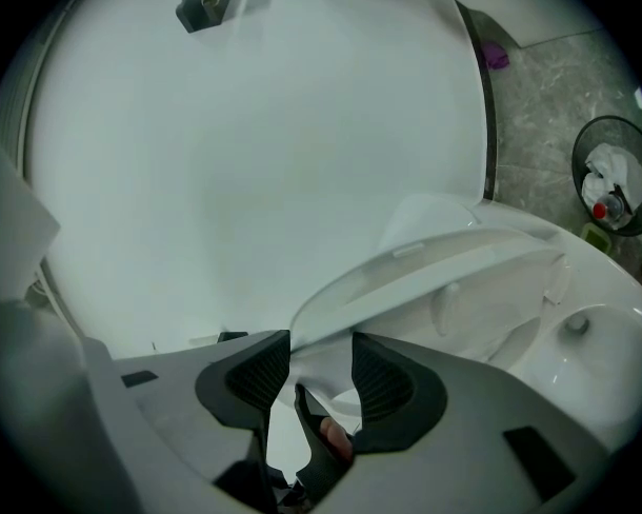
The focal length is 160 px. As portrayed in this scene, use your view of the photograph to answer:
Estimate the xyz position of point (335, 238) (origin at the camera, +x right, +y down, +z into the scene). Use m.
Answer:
(0.039, -0.050, 0.429)

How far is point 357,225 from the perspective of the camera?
42.6cm

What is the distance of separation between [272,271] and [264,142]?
12.92 inches

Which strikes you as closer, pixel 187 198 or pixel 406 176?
pixel 187 198

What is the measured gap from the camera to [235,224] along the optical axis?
37.0 centimetres

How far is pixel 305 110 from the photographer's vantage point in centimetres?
29.1

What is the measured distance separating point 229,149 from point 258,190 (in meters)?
0.122

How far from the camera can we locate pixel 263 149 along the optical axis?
0.313 metres

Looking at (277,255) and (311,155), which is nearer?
(311,155)

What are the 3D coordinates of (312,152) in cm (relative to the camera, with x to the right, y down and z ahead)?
(-2.1, -24.6, 33.5)

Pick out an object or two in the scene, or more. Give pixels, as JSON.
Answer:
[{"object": "waste bin", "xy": [614, 176]}, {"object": "bowl", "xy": [594, 351]}, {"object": "seat", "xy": [455, 276]}]

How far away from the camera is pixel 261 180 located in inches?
13.42

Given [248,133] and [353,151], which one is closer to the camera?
[248,133]

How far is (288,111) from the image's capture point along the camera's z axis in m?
0.287

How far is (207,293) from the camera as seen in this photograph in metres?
0.428

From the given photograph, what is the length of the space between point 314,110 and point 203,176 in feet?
1.009

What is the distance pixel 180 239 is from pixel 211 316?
0.273m

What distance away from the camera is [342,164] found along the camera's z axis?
0.357 m
